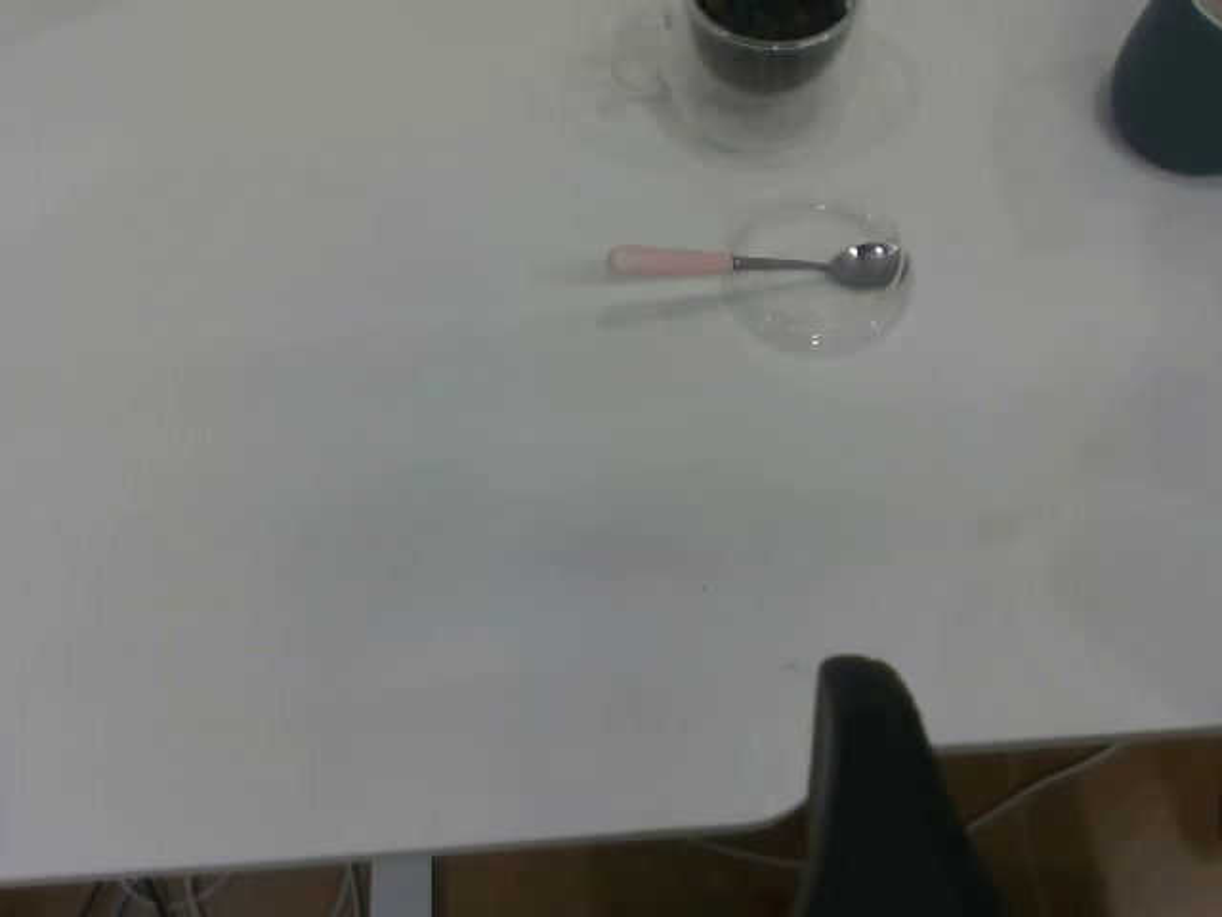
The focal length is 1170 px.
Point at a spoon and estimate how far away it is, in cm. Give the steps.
Position in the image: (867, 266)
Opposite edges: (608, 266), (900, 266)
Span in the image = 900 - 608 = 292 px
Physical span ~ 13.9 cm
Distance = focal length * physical span / span in the image = 1170 * 13.9 / 292 = 55.7 cm
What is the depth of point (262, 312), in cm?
55.7
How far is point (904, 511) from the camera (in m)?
0.509
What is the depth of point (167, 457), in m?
0.523
